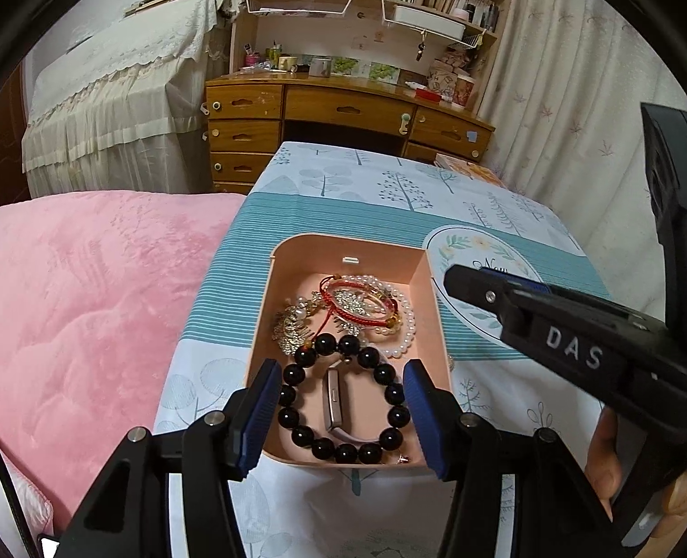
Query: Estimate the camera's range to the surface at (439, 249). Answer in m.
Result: 0.326 meters
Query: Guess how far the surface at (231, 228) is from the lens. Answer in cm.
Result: 29.9 centimeters
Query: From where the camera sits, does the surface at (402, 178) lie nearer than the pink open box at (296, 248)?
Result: no
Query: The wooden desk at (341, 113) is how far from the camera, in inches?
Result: 36.1 inches
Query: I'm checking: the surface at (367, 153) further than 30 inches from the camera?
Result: no
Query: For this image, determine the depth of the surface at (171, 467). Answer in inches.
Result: 2.3 inches
